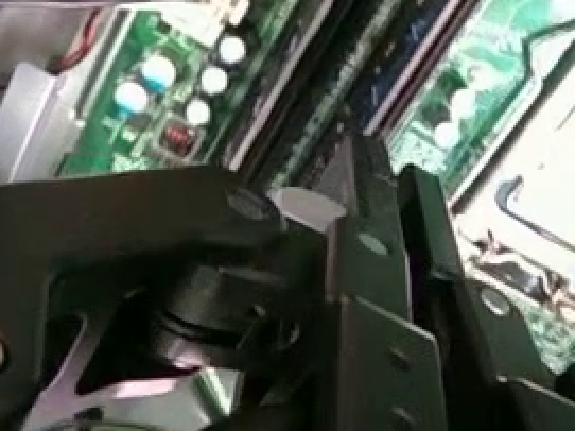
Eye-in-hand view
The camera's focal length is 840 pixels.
estimated 3D distance, pixel <427, 289> to pixel <68, 151>: 0.13 m
pixel <68, 151> observed depth: 0.23 m
range to pixel <391, 266>: 0.12 m
depth diff pixel <230, 281> - pixel <43, 332>: 0.03 m
true distance pixel <45, 24> to pixel <43, 332>: 0.16 m
pixel <300, 353> z-depth: 0.11 m
more remote of pixel <45, 24> and pixel <427, 289>: pixel <45, 24>
